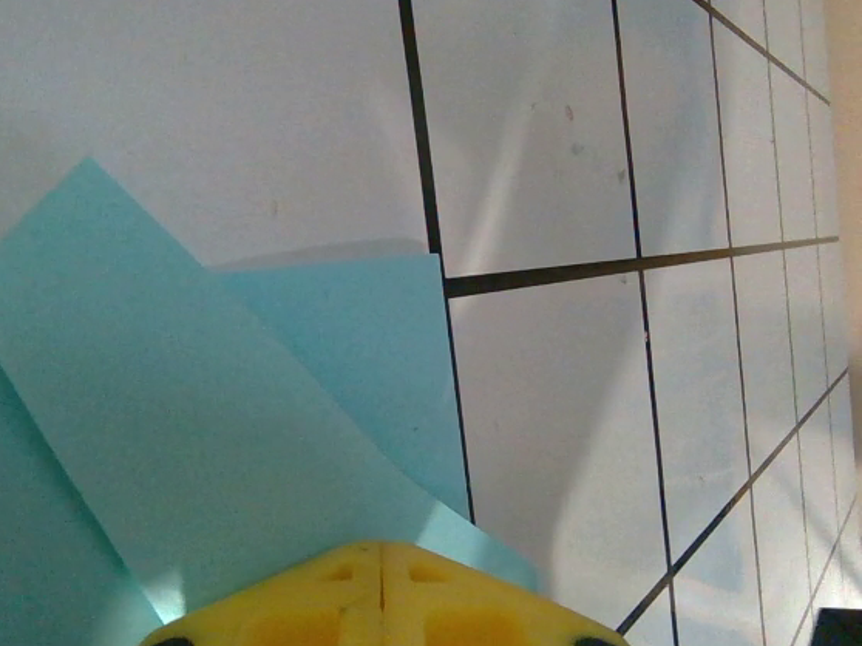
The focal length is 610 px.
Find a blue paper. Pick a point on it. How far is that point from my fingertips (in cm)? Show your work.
Where the fingertips would meet: pixel (374, 574), depth ≈ 9.4 cm
Blue paper: pixel (221, 470), depth ≈ 8.2 cm
Forward = object depth - fingertip depth = 8.2 - 9.4 = -1.2 cm
Right of the fingertips ≈ -2.1 cm
Down from the fingertips ≈ -1.8 cm
Total distance = √(forward² + right² + down²) = √((-1.2)² + (-2.1)² + (-1.8)²) = 3.0 cm
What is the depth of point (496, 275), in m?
0.132
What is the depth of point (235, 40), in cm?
8.7
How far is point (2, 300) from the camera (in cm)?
6.4
